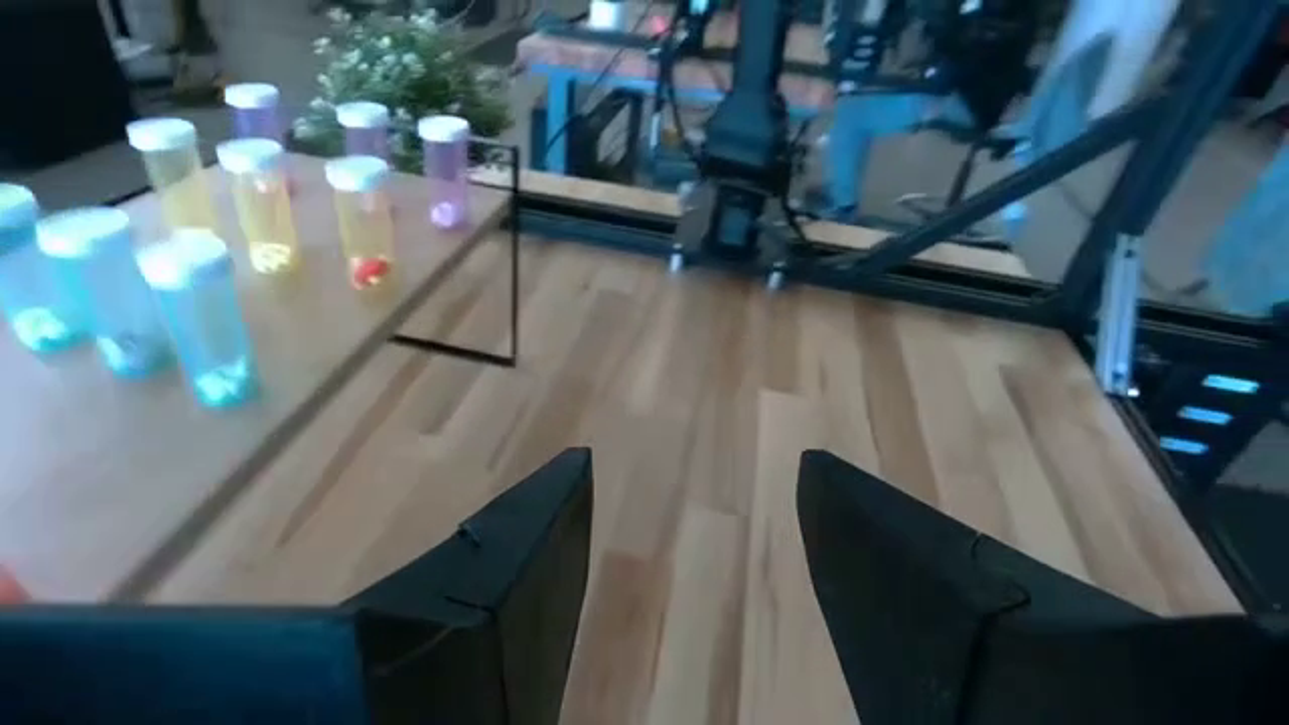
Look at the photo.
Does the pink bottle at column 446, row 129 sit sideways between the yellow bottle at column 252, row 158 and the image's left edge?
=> no
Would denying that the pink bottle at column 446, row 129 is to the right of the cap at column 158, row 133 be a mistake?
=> yes
